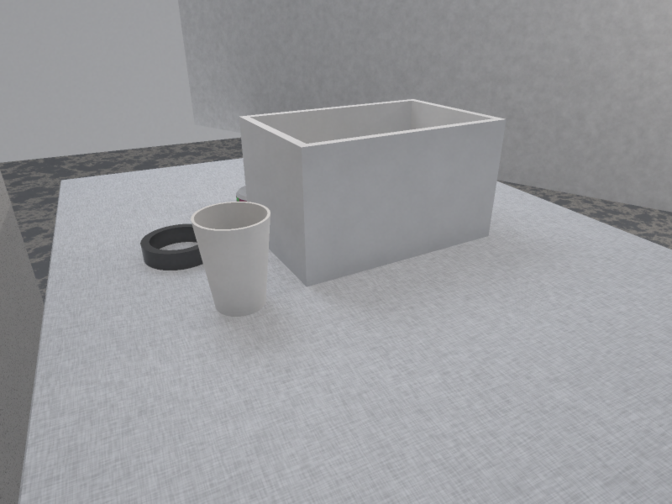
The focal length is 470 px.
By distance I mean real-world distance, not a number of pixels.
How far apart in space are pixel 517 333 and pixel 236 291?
0.966 feet

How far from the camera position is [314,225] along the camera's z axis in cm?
54.5

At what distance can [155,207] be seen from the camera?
81.9 centimetres

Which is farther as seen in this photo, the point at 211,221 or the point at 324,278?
the point at 324,278

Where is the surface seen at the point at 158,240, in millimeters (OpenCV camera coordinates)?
(-249, -16, 665)

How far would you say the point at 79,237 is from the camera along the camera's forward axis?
27.86 inches

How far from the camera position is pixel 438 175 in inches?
23.96

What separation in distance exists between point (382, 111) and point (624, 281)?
0.42 m

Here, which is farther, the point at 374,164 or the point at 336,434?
the point at 374,164

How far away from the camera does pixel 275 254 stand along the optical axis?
0.65m

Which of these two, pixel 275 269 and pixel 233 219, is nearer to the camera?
pixel 233 219

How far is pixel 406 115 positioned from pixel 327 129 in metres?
0.15

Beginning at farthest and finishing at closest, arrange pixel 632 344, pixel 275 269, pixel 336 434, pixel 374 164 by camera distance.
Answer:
pixel 275 269 → pixel 374 164 → pixel 632 344 → pixel 336 434

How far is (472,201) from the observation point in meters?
0.66

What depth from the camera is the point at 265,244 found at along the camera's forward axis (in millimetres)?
499

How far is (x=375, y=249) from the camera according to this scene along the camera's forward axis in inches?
23.83

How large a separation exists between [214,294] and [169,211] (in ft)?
1.13

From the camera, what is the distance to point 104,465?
346 mm

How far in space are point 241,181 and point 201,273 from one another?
0.38 metres

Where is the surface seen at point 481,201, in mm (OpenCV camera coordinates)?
(205, -72, 668)

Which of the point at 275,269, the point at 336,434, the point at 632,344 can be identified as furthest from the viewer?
the point at 275,269

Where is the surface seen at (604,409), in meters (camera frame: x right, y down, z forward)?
(0.222, 0.131, 0.394)

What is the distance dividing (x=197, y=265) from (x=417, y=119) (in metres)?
0.42
